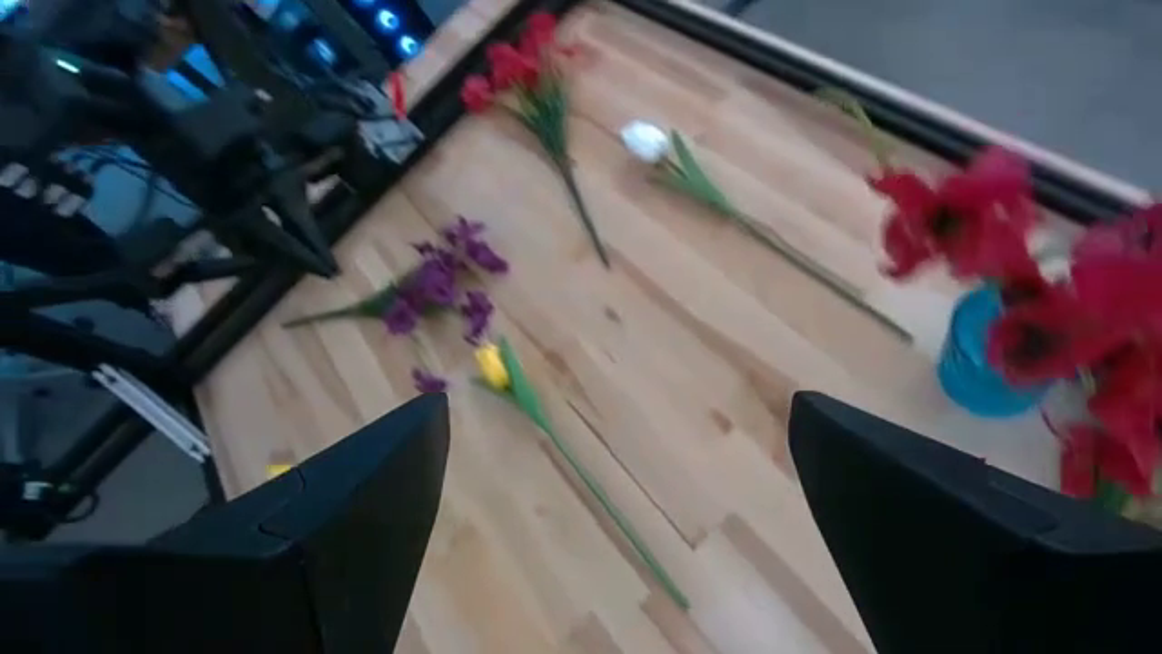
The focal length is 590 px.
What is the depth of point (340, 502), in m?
0.065
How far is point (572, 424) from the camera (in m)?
0.515
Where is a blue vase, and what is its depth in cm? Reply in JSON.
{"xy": [974, 384], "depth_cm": 36.2}
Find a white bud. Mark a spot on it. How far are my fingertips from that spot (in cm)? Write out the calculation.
Where the fingertips would meet: pixel (634, 421), depth ~ 10.9 cm
White bud: pixel (643, 137), depth ~ 57.5 cm
Ahead = object depth - fingertip depth = 57.5 - 10.9 = 46.6 cm
Right of the fingertips ~ 5.4 cm
Down from the fingertips ~ -19.7 cm
Total distance = sqrt(ahead**2 + right**2 + down**2) = sqrt(46.6**2 + 5.4**2 + (-19.7)**2) = 50.9 cm
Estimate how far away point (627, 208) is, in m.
0.584
